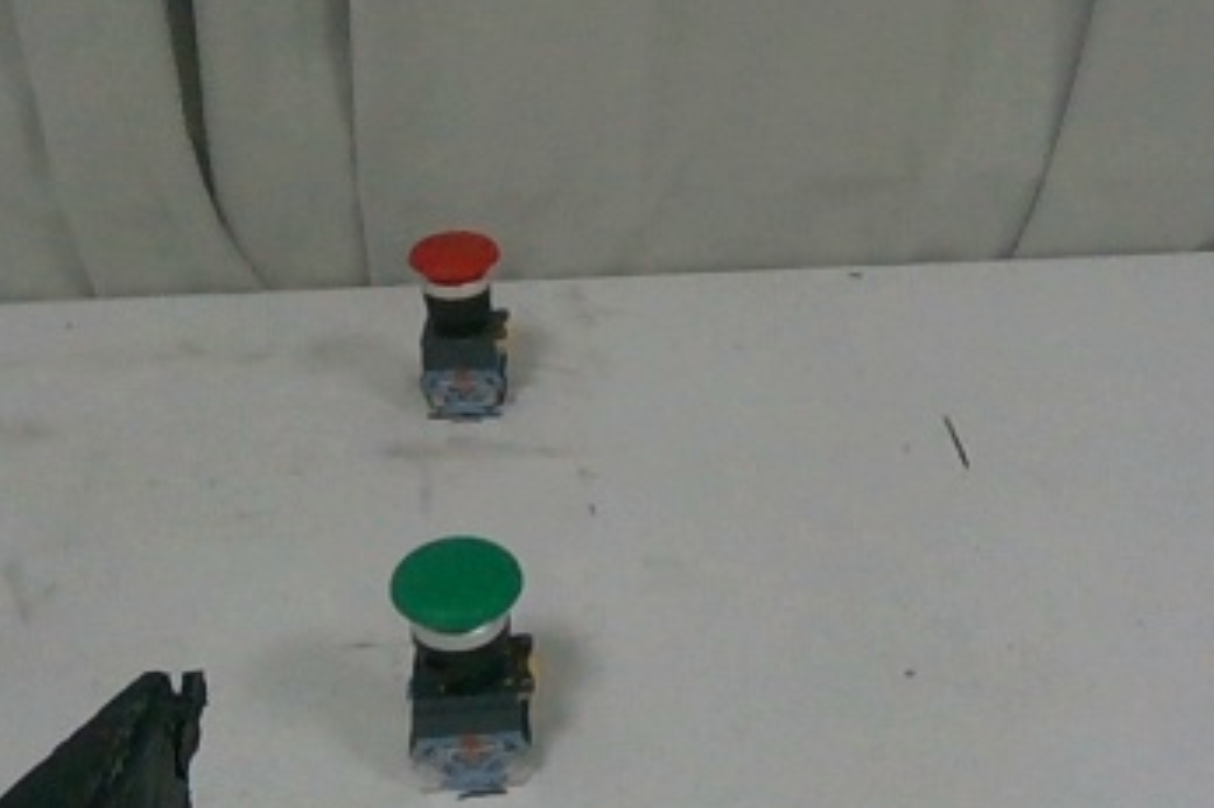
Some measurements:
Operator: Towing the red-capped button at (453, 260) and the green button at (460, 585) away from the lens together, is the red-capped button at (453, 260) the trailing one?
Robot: no
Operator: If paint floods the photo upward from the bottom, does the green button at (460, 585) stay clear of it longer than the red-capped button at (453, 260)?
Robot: no
